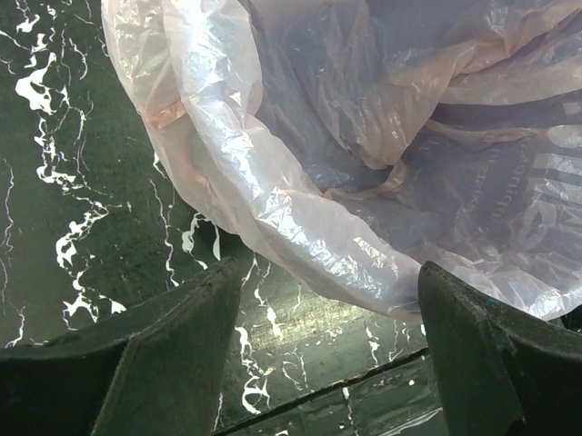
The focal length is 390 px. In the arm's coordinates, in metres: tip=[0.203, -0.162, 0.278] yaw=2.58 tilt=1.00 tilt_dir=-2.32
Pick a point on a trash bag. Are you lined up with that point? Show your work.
Trash bag: at (390, 135)
Going straight down, the gripper lands at: (327, 268)
Gap right in the picture ≈ 0.099 m
Gap up in the picture ≈ 0.109 m
Picture right, in the arm's axes = (cos(yaw), sin(yaw)) = (cos(2.58), sin(2.58)) = (-0.846, 0.533)
Picture up, in the arm's axes = (-sin(yaw), cos(yaw)) = (-0.533, -0.846)
Move = gap right * picture right + gap up * picture up = 0.099 * (-0.846, 0.533) + 0.109 * (-0.533, -0.846) = (-0.142, -0.039) m
Goal = tip + move = (0.203, -0.162) + (-0.142, -0.039) = (0.061, -0.201) m
Length of the move = sqrt((-0.142)^2 + (-0.039)^2) = 0.147 m
Lined up (within 0.02 m)? 0.147 >= 0.02, so no
